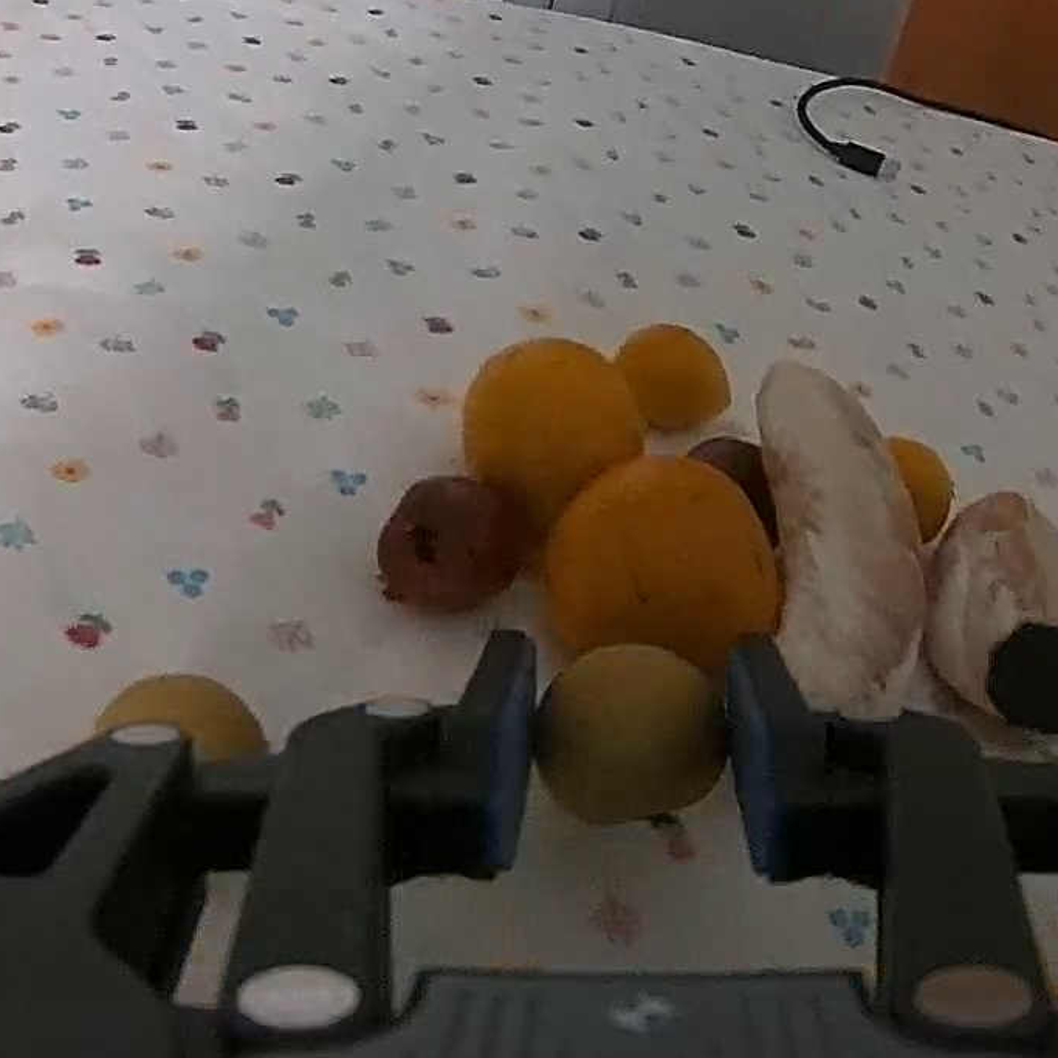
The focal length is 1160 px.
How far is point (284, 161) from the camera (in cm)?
32.6
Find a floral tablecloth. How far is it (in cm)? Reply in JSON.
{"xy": [157, 284], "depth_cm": 25.8}
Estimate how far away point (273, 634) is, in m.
0.185
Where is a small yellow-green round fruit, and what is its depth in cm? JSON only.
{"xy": [629, 733], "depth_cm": 12.8}
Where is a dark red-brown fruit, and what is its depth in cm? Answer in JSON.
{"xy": [446, 542], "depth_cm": 19.2}
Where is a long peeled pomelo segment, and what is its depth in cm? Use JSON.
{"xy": [841, 539], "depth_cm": 20.5}
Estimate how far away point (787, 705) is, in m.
0.114
